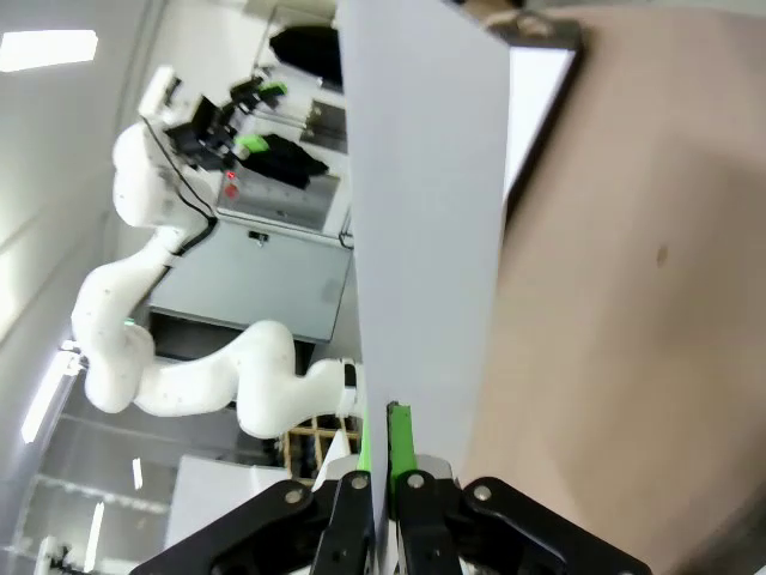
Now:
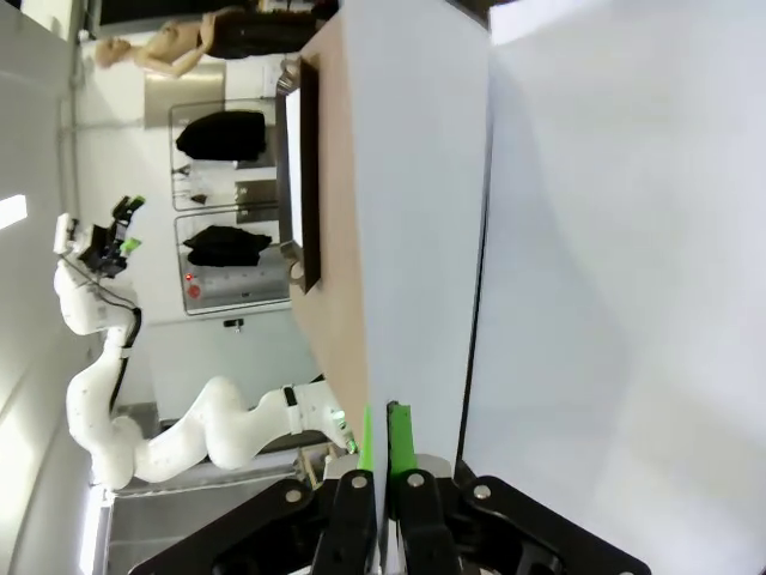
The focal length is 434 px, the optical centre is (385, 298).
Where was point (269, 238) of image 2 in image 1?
[326, 168]
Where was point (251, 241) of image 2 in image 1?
[307, 163]
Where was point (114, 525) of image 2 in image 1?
[70, 397]
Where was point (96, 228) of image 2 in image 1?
[205, 101]
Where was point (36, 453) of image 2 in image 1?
[17, 306]
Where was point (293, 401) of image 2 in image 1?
[352, 383]
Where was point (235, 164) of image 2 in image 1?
[319, 82]
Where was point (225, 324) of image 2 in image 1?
[250, 234]
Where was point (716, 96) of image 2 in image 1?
out of view
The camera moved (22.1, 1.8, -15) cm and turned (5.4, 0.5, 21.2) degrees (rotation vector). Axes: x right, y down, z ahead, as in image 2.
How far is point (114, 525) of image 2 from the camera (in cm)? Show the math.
Same point in image 1: (70, 397)
Lens distortion: too large to triangulate
Depth by eye ≈ 296.7 cm
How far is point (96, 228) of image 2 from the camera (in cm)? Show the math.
Same point in image 1: (205, 101)
Lens distortion: too large to triangulate
Depth by eye ≈ 69.1 cm
